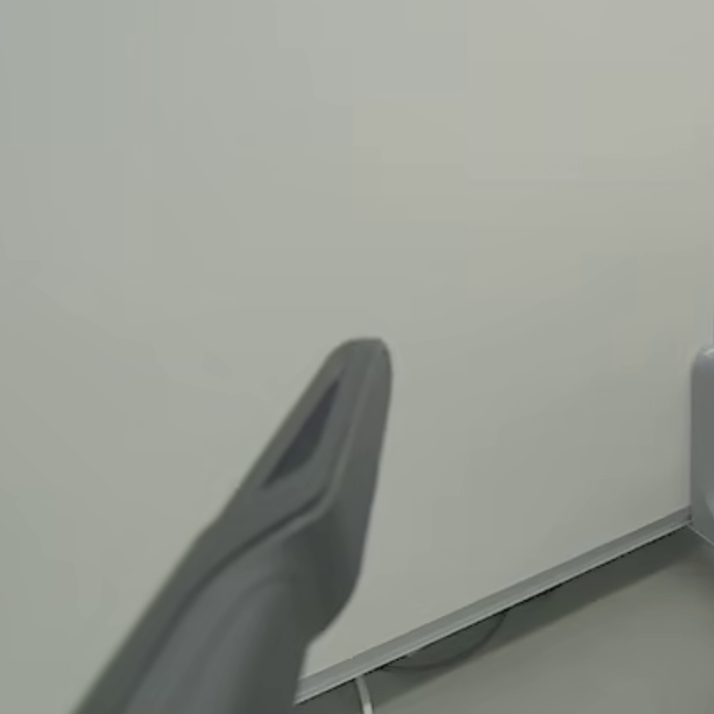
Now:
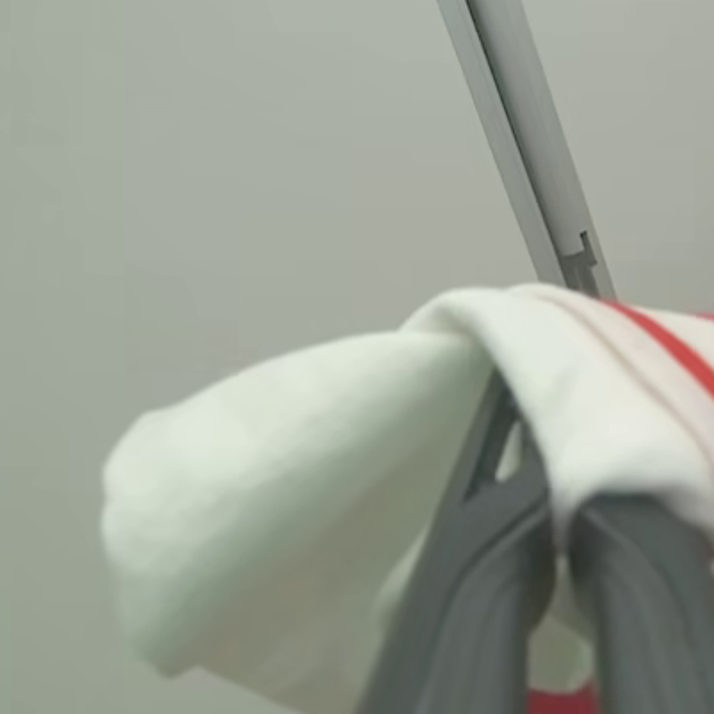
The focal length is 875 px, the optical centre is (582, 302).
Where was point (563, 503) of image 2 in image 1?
moved
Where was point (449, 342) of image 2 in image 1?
moved
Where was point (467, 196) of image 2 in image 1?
out of view
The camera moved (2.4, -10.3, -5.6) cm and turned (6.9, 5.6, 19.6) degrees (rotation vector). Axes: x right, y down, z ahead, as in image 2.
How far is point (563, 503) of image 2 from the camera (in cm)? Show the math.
Same point in image 1: it moved, so can't triangulate
Depth by eye ≈ 7.7 cm
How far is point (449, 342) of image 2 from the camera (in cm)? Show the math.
Same point in image 1: it moved, so can't triangulate
Depth by eye ≈ 10.4 cm
